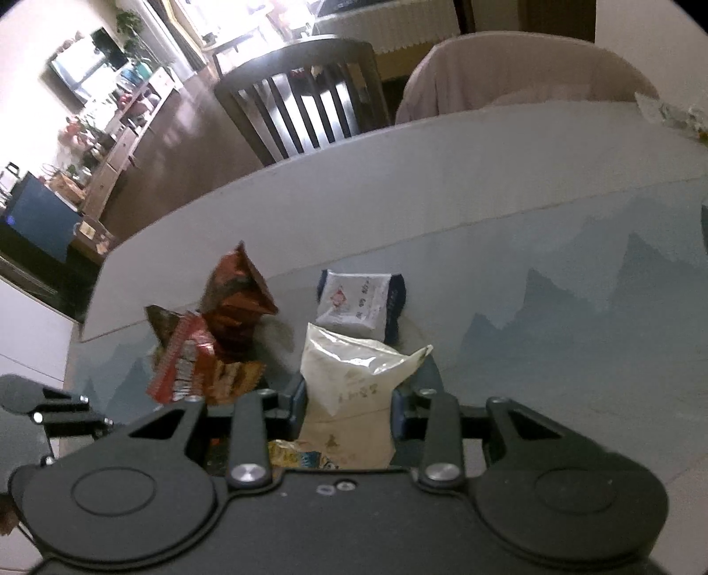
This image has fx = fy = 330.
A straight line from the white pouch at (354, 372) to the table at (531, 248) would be 0.23 m long.
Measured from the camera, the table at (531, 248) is 0.27 m away.
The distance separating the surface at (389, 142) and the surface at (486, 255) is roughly 0.20 m.
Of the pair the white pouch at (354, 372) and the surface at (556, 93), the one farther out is the surface at (556, 93).
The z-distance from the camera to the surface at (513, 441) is 0.06 m.
